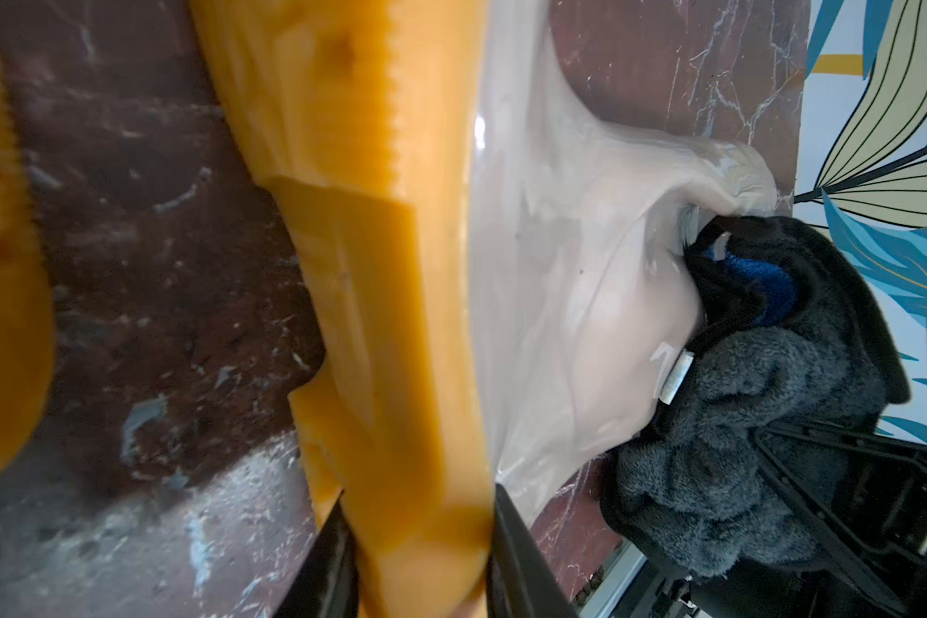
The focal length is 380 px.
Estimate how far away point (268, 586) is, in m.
0.119
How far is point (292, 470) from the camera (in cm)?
11.9
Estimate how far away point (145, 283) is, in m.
0.091
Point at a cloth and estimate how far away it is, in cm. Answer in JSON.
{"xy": [794, 350], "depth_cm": 17.0}
